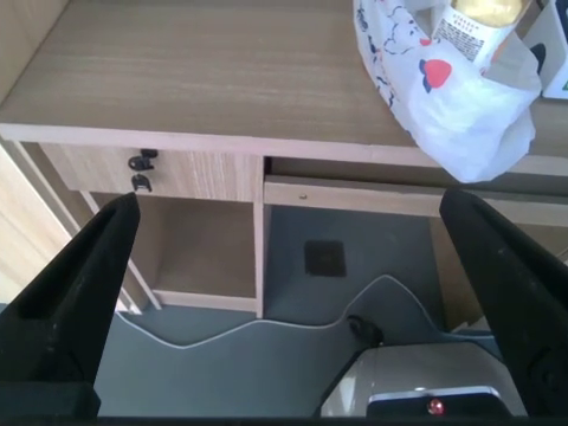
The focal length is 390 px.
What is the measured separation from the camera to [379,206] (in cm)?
58.9

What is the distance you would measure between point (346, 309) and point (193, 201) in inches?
20.98

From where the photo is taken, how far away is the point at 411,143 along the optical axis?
0.463 m

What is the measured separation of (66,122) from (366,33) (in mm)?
377

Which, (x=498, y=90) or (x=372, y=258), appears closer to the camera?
(x=498, y=90)

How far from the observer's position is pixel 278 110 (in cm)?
47.8

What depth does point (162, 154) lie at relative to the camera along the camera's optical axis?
0.494 metres

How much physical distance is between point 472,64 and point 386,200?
0.245 meters

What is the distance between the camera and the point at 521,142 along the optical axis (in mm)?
428

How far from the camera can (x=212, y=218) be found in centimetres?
109.6

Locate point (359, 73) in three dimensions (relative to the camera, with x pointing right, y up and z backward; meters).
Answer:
(0.099, 0.185, -0.529)

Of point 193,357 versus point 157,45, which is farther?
point 193,357

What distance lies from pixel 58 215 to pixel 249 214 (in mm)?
570

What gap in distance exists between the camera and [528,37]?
0.547m

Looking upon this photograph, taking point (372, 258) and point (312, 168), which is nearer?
point (312, 168)

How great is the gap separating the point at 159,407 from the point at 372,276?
2.228 ft

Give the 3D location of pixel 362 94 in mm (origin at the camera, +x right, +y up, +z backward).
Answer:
(99, 151, -507)

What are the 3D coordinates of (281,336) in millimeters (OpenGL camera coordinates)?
(-9, -335, -1043)

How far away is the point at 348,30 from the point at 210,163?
0.289 m

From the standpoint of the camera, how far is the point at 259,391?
0.967 metres

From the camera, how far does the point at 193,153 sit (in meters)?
0.494

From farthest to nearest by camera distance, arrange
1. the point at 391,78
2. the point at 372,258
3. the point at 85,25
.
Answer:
the point at 372,258 → the point at 85,25 → the point at 391,78

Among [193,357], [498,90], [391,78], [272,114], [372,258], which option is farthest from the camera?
[372,258]
